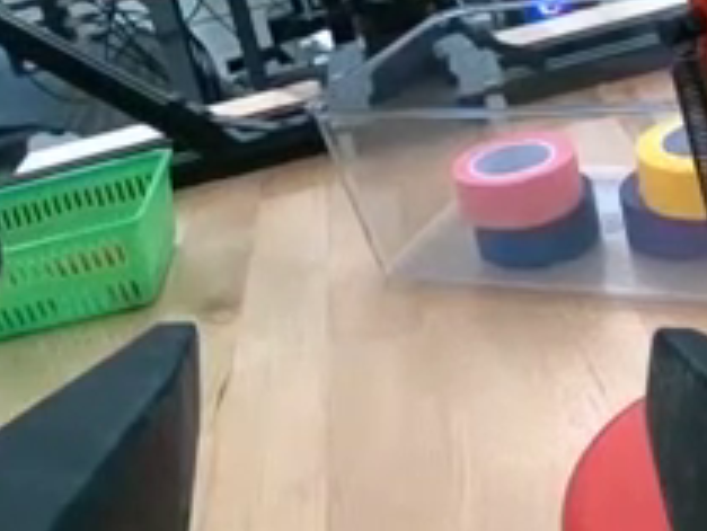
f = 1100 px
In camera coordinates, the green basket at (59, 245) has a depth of 23 inches.
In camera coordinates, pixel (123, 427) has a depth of 3 inches.
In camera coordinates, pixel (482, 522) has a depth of 15 inches.
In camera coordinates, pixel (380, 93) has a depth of 26 inches.
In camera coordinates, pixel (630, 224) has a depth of 19 inches.
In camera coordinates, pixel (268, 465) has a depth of 18 inches.
